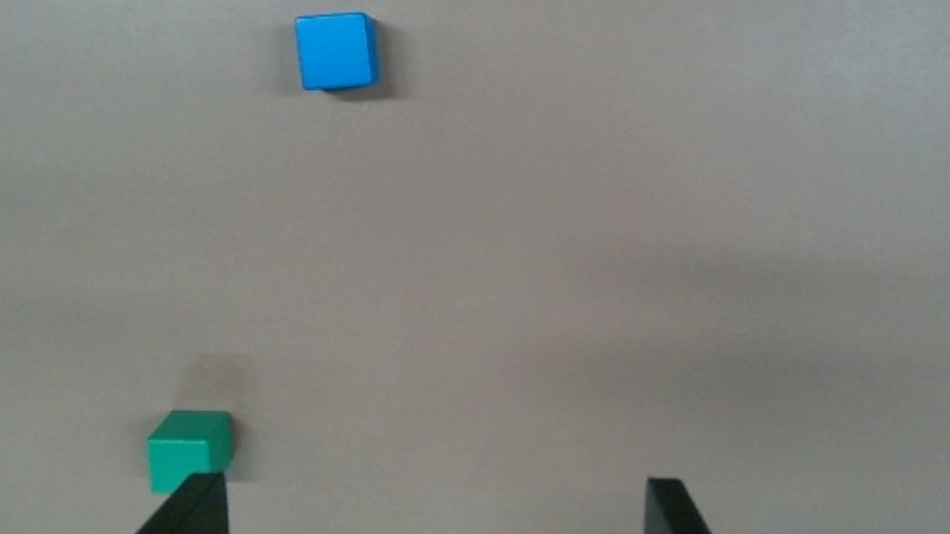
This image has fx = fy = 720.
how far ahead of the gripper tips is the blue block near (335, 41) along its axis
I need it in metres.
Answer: 0.343 metres
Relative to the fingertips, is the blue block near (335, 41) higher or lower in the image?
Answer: higher
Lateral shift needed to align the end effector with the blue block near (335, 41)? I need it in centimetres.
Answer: 9.2 centimetres left
